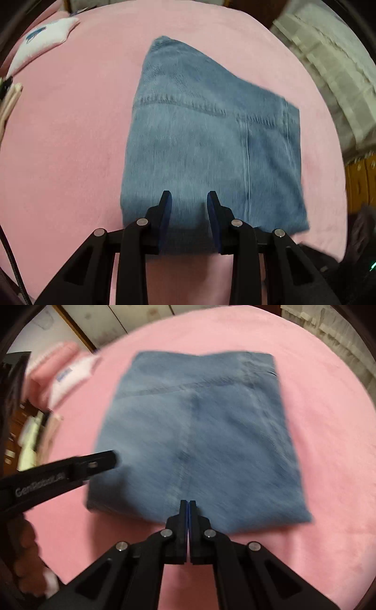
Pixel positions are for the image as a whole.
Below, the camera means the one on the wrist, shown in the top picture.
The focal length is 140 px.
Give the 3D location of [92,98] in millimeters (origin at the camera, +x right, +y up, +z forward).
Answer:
(-162, 105, 192)

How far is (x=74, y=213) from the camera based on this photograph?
142 millimetres

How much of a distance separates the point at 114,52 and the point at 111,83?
12.0 cm

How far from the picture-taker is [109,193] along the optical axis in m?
0.161

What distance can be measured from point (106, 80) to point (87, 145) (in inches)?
5.18

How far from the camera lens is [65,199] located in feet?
0.470

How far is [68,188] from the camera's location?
0.149 metres

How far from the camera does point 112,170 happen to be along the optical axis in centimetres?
16.9

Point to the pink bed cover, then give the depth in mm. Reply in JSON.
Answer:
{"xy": [71, 141], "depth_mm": 166}

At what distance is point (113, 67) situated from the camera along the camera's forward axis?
219 mm

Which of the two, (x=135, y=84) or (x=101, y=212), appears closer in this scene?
(x=101, y=212)

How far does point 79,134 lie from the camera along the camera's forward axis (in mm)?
172

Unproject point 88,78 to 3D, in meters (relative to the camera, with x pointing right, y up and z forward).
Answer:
(-0.196, 0.161, 0.203)

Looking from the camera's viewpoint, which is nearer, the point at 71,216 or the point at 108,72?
the point at 71,216

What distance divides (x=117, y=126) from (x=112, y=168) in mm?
62

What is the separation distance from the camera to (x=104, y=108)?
0.625 ft

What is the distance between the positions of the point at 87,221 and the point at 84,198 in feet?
0.101
